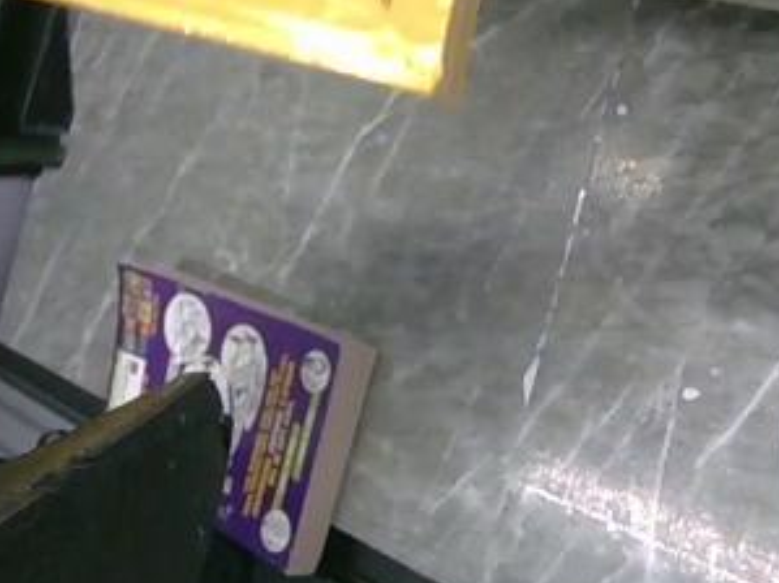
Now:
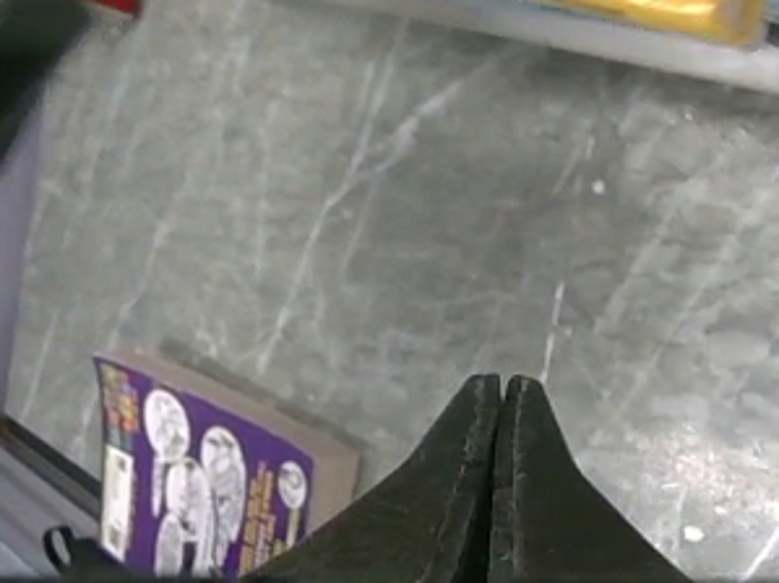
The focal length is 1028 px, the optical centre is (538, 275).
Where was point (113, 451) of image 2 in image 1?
[125, 356]
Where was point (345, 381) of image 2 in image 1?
[367, 286]
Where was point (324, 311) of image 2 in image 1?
[351, 224]
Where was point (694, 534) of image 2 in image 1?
[691, 394]
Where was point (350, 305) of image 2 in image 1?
[378, 219]
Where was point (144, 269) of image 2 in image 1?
[165, 196]
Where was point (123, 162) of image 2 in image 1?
[152, 100]
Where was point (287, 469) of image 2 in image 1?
[312, 357]
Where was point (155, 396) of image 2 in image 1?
[178, 300]
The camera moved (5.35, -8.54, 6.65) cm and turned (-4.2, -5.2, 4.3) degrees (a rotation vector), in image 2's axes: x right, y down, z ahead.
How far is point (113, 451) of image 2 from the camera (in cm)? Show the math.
In image 1: (125, 356)
Lens distortion: small
With the camera's turn undone = (125, 356) rotated by (4.2, 5.2, -4.3) degrees = (235, 305)
Parallax in y = 305 - 451 = -146 px
Pixels from centre = 305 - 275 = 30 px
Depth = (focal length · move down - pixels from centre · move ahead) / parallax = (1028 · (-8.54) - 30 · 6.65) / (-146) = (-8779.12 - 199.5) / (-146) = -8978.62 / (-146) = 61.5 cm
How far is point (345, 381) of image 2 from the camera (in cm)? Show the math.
In image 1: (367, 286)
Lens distortion: small
With the camera's turn undone = (367, 286) rotated by (4.2, 5.2, -4.3) degrees = (460, 220)
Parallax in y = 220 - 381 = -161 px
Pixels from centre = 220 - 275 = -55 px
Depth = (focal length · move down - pixels from centre · move ahead) / parallax = (1028 · (-8.54) - (-55) · 6.65) / (-161) = (-8779.12 - (-365.75)) / (-161) = -8413.37 / (-161) = 52.3 cm
